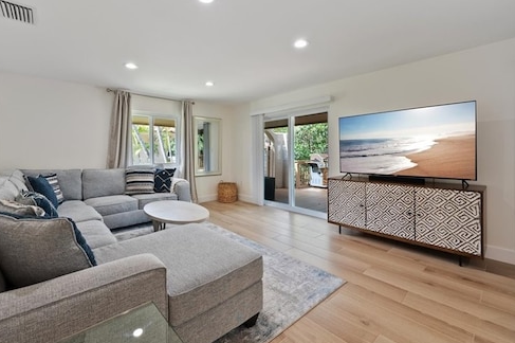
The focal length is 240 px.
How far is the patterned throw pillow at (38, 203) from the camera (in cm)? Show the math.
Endpoints: (19, 193), (58, 215)
Physical size ≈ 28.8 cm
Apparent size = √((58 - 19)² + (215 - 193)²) = 45 px
Depth = focal length × physical size / apparent size = 240 × 28.8 / 45 = 153.6 cm
